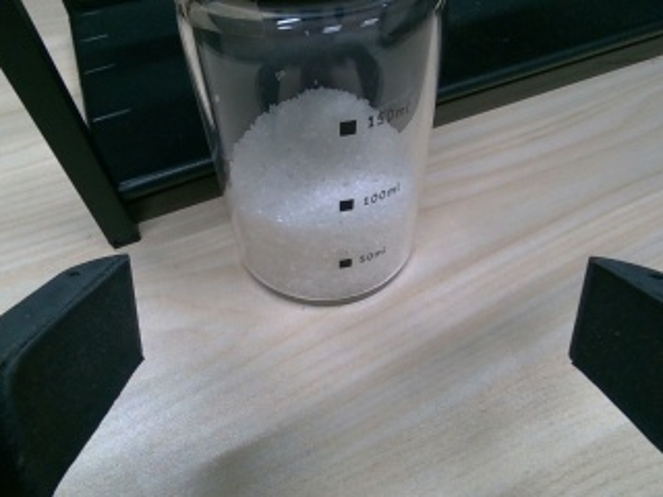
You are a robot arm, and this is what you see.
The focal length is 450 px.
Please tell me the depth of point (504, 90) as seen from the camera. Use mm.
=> Roughly 214mm.
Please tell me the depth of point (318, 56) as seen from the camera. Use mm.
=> Roughly 89mm.
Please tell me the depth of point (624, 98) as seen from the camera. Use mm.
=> Roughly 218mm.
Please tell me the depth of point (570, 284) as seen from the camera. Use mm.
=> Roughly 141mm.
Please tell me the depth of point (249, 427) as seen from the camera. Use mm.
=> Roughly 110mm.
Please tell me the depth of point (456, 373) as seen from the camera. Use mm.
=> Roughly 121mm.
